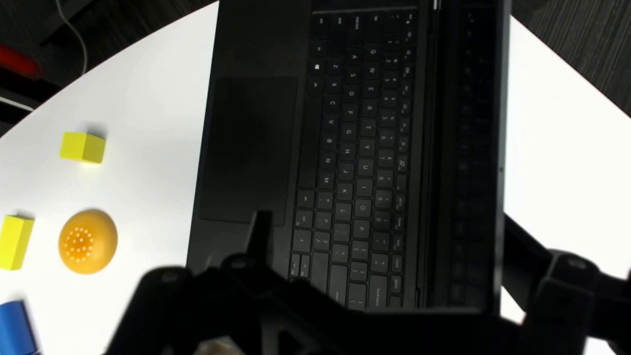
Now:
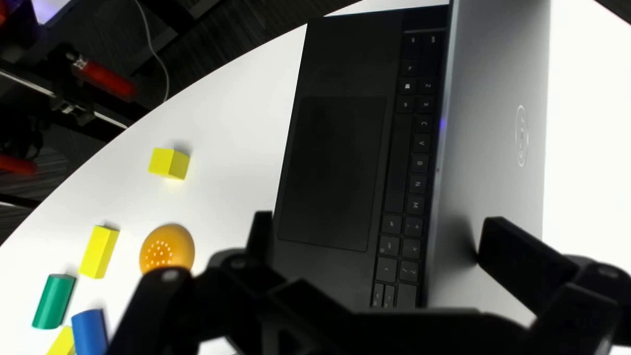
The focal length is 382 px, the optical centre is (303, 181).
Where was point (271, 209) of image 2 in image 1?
[193, 190]
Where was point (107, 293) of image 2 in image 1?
[26, 284]
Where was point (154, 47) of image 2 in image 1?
[65, 14]
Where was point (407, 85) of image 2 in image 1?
[317, 66]
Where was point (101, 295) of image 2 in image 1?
[20, 286]
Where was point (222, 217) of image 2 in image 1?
[144, 200]
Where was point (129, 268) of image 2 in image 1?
[48, 257]
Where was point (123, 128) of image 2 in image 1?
[28, 110]
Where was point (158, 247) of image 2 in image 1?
[77, 234]
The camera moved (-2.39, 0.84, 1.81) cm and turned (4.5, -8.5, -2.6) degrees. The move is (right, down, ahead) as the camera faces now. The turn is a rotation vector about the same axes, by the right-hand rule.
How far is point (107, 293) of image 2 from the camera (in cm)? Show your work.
Same point in image 1: (26, 284)
Lens distortion: small
Without the rotation = (26, 284) rotated by (-4.5, 8.5, 2.6) degrees = (95, 295)
Shift in x = 95 − 107 = -12 px
Pixels from centre = 95 − 303 = -208 px
Depth = (focal length × move right − pixels from centre × move ahead) / shift = (382 × (-2.39) − (-208) × 1.81) / (-12) = (-912.98 − (-376.48)) / (-12) = -536.5 / (-12) = 44.7 cm
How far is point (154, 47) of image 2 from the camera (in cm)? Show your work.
Same point in image 1: (65, 14)
Lens distortion: small
Without the rotation = (65, 14) rotated by (-4.5, 8.5, 2.6) degrees = (149, 51)
Shift in x = 149 − 154 = -5 px, too small to triangulate
Depth ≈ 154.2 cm
